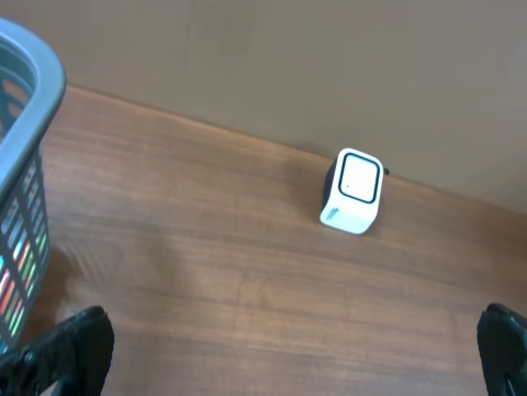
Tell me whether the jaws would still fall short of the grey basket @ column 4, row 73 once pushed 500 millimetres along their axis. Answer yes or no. No
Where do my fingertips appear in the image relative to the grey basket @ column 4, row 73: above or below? In the image, the fingertips are below the grey basket @ column 4, row 73.
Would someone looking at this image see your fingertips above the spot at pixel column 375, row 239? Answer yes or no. No.
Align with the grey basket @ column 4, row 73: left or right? Left for the grey basket @ column 4, row 73.
